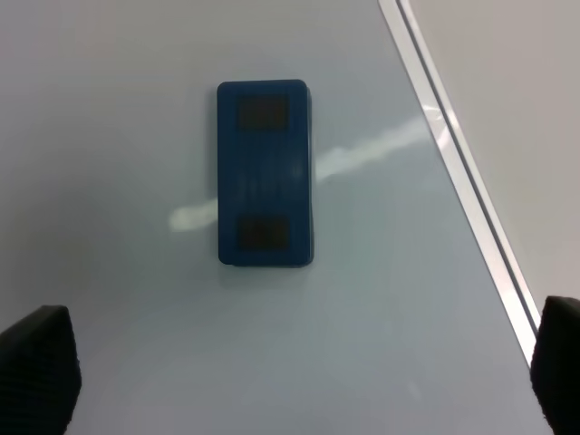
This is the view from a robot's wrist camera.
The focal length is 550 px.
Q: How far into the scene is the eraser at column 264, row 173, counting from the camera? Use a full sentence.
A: The z-distance from the camera to the eraser at column 264, row 173 is 324 millimetres.
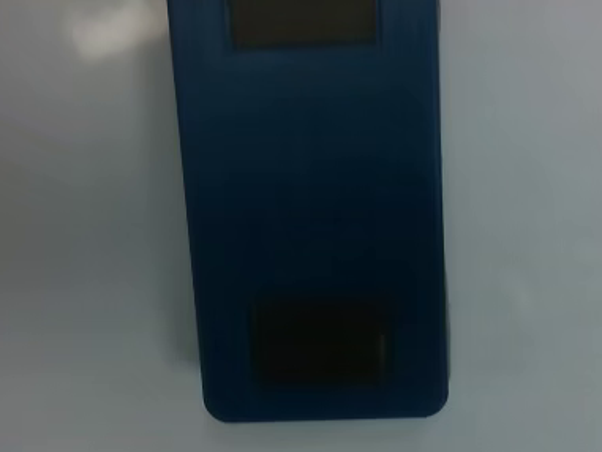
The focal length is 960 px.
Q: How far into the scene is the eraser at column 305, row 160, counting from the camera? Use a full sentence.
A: The z-distance from the camera to the eraser at column 305, row 160 is 198 millimetres.
